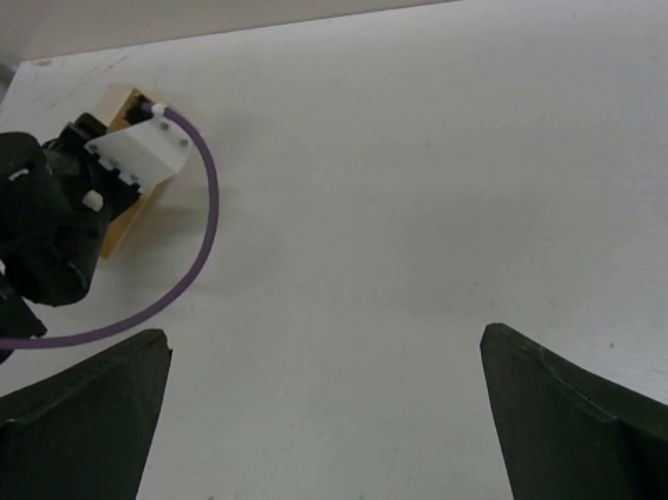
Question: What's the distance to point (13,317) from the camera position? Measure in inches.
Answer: 14.6

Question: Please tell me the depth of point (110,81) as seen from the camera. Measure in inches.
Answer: 27.9

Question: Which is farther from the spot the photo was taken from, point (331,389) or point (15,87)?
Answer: point (15,87)

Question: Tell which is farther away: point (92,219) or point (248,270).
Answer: point (248,270)

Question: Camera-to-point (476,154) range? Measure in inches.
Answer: 18.0

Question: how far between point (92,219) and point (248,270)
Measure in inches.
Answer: 5.6

